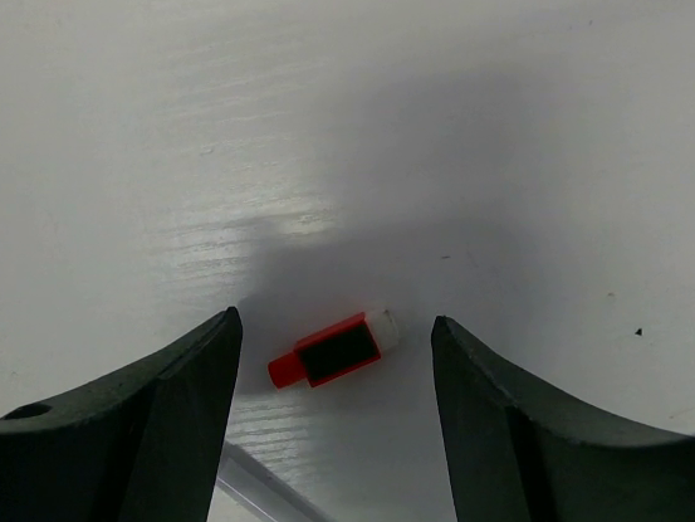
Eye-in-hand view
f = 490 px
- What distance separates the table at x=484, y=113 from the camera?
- 14.7 centimetres
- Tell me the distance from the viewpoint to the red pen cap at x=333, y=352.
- 14.5 centimetres
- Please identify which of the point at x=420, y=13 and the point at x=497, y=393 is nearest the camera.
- The point at x=497, y=393
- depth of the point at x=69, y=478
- 6.3 centimetres
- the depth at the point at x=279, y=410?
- 15.8 centimetres
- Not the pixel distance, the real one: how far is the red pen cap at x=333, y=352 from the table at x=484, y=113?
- 8.4 centimetres
